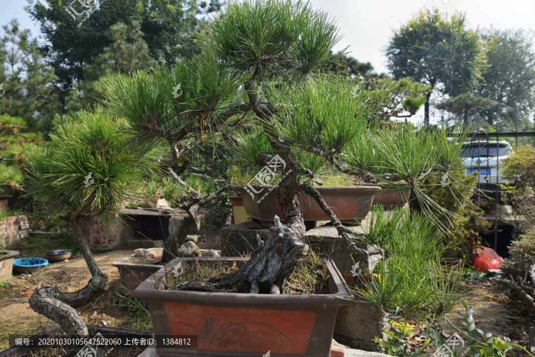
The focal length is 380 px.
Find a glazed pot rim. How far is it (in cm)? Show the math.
Location: (242, 297)
Edge pixels: (137, 287), (353, 296)
Size in pixels = sqrt((353 - 137)^2 + (296 - 287)^2) = 216 px
Real size ≈ 55.5 cm
Distance = focal length * real size / size in pixels = 380 * 55.5 / 216 = 97.6 cm
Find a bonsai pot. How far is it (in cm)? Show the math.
Location: (311, 211)
Edge pixels: (244, 204), (372, 202)
Size in pixels = sqrt((372 - 244)^2 + (204 - 202)^2) = 128 px
Real size ≈ 56.9 cm
Distance = focal length * real size / size in pixels = 380 * 56.9 / 128 = 168.9 cm
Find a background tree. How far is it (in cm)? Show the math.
Location: (82, 200)
Edge pixels: (65, 330), (95, 113)
Size in pixels = sqrt((95 - 65)^2 + (330 - 113)^2) = 219 px
Real size ≈ 85.3 cm
Distance = focal length * real size / size in pixels = 380 * 85.3 / 219 = 148.0 cm
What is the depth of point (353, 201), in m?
1.685
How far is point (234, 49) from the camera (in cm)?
127.1
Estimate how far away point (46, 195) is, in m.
1.550
